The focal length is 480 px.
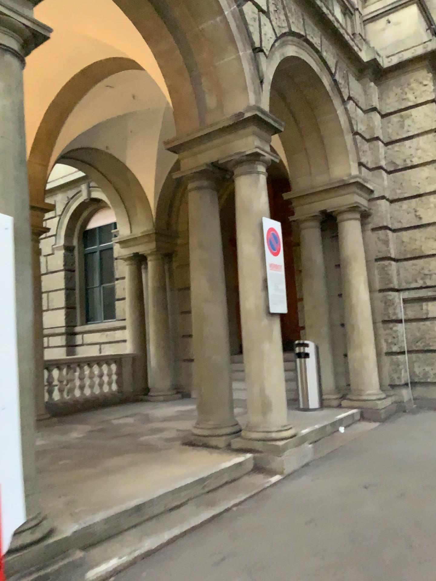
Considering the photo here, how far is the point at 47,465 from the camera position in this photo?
14.3 ft

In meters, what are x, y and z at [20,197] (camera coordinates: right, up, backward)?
(-1.14, 0.50, -2.80)

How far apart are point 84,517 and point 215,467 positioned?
4.65ft

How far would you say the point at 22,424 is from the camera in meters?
2.67

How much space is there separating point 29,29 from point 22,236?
129 centimetres

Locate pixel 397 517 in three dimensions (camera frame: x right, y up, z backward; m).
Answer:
(1.31, -1.69, -3.50)

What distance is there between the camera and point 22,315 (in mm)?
2744

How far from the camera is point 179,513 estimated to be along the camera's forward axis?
144 inches

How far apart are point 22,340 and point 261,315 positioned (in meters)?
2.72

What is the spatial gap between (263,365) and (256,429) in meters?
0.64

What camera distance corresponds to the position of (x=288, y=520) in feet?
11.6

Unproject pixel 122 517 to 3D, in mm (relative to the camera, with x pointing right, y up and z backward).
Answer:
(-651, -1609, -3332)

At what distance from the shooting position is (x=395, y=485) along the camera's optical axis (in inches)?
162

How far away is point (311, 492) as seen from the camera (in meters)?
4.05

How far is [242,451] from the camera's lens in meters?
4.84

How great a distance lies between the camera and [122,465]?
172 inches
